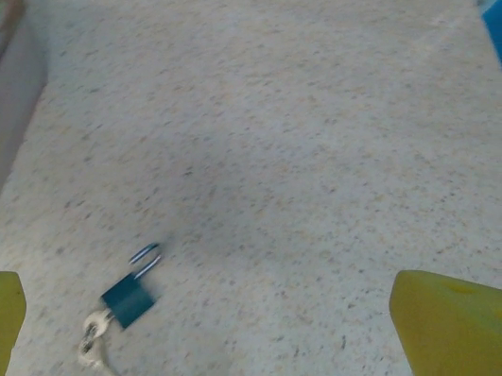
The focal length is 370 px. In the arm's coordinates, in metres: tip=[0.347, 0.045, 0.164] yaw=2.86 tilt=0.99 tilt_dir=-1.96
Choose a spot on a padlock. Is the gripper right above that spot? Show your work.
Padlock: at (127, 299)
Going straight down, the gripper lands at: (168, 335)
Error right in the image ~ -0.025 m
Error up in the image ~ 0.019 m
Image right, in the arm's axes = (cos(yaw), sin(yaw)) = (cos(2.86), sin(2.86)) = (-0.961, 0.278)
Image up, in the arm's axes = (-sin(yaw), cos(yaw)) = (-0.278, -0.961)
Move = error right * image right + error up * image up = -0.025 * (-0.961, 0.278) + 0.019 * (-0.278, -0.961) = (0.019, -0.025) m
New position = tip + move = (0.347, 0.045) + (0.019, -0.025) = (0.366, 0.020) m
Distance to move = sqrt(0.019**2 + (-0.025)**2) = 0.031 m
Lined up (within 0.02 m)? 0.031 >= 0.02, so no
